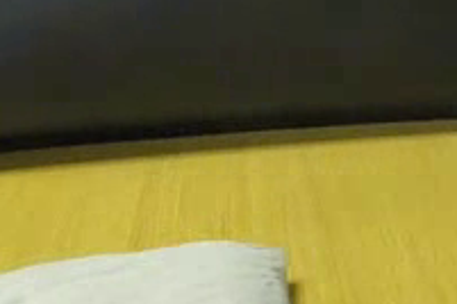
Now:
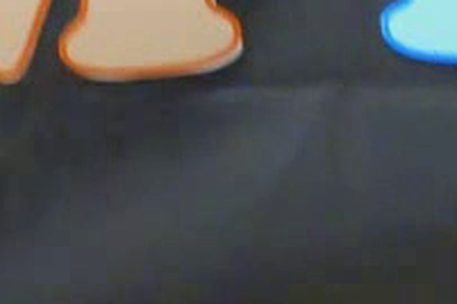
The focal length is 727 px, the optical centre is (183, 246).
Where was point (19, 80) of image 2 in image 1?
out of view
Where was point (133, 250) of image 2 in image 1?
out of view
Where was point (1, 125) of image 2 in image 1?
out of view
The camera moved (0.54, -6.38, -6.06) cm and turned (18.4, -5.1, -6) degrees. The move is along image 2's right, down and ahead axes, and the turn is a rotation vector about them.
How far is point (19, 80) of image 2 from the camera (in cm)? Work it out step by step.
In image 1: out of view, so can't triangulate
Depth by eye: about 60.3 cm
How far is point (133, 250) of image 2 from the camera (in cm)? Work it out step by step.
In image 1: out of view, so can't triangulate
Depth by eye: about 64.1 cm
